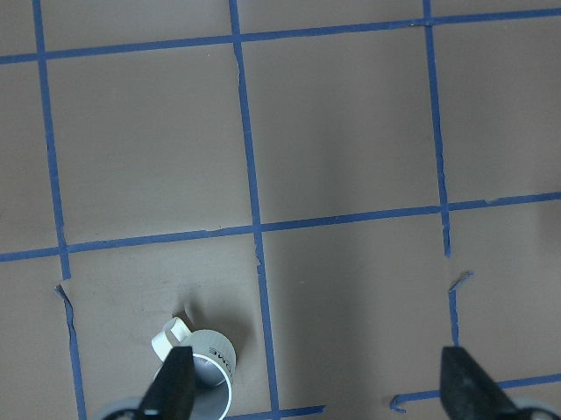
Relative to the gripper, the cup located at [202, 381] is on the left.
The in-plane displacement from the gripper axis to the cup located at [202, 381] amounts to 112 mm left and 185 mm down.
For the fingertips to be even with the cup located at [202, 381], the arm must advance 313 mm.
